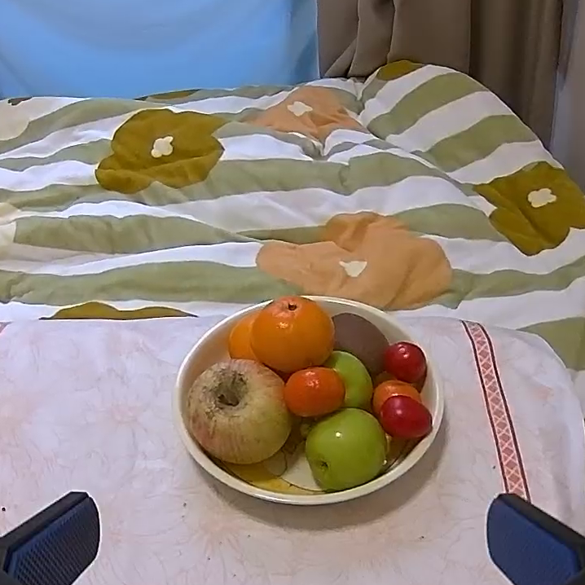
What's the actual width across the large orange at (289, 333) in centimeters? 5.7
Range to the large orange at (289, 333) in centimeters? 41.1
